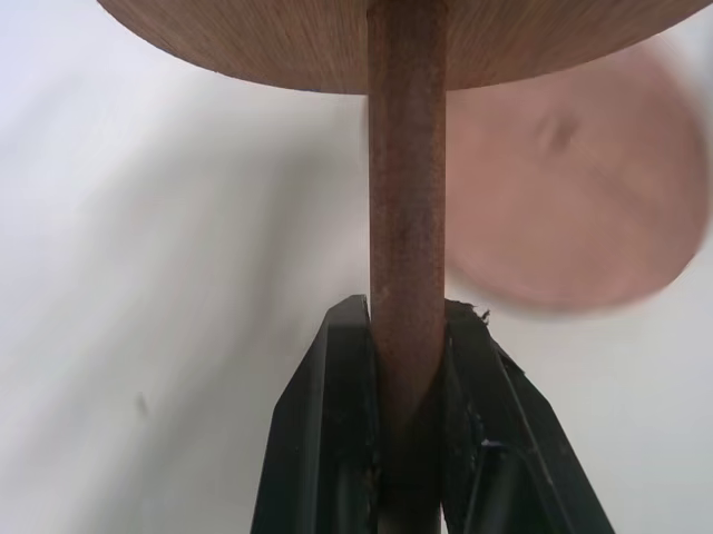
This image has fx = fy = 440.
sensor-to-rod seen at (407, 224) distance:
7 cm
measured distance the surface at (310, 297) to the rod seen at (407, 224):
10 cm
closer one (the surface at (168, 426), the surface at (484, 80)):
the surface at (484, 80)
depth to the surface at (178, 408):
15 cm
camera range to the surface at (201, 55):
10 cm
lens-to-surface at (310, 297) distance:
17 cm
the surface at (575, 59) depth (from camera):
10 cm
